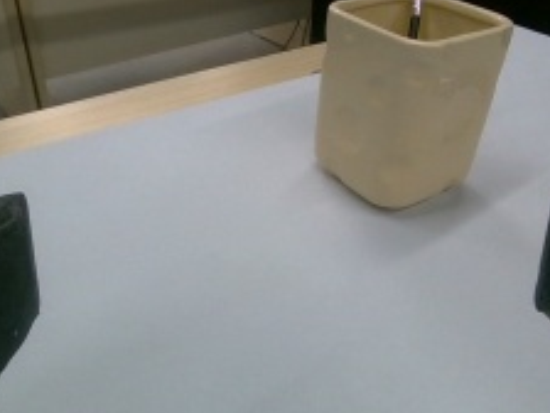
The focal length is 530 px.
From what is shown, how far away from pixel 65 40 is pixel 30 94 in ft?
0.58

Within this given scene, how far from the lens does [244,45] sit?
2.00m

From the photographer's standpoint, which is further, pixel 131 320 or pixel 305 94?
pixel 305 94

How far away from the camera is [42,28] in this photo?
135.4cm

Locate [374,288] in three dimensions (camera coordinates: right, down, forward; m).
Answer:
(0.050, 0.042, 0.281)

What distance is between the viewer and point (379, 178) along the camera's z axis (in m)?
0.32

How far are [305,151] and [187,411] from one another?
0.702 feet

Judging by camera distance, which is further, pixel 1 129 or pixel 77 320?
pixel 1 129

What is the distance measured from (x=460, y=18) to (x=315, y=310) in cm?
19.5

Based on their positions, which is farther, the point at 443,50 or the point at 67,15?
the point at 67,15

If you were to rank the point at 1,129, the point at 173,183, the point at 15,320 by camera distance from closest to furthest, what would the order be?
1. the point at 15,320
2. the point at 173,183
3. the point at 1,129

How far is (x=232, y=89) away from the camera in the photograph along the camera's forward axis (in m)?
0.51

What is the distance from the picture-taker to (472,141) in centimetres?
32.8

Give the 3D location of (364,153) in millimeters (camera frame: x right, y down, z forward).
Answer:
(51, -31, 315)

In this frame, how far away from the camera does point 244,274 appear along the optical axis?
0.28 m

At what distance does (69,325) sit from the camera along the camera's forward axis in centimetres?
24.8

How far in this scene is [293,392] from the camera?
0.23 metres

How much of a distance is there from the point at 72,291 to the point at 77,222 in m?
0.06

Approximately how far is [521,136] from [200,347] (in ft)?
1.01

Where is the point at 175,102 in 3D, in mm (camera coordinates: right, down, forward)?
(-92, -96, 479)

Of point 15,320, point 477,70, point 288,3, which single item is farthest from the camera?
point 288,3

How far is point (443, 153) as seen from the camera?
1.036 feet

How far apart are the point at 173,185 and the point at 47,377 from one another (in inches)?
5.82
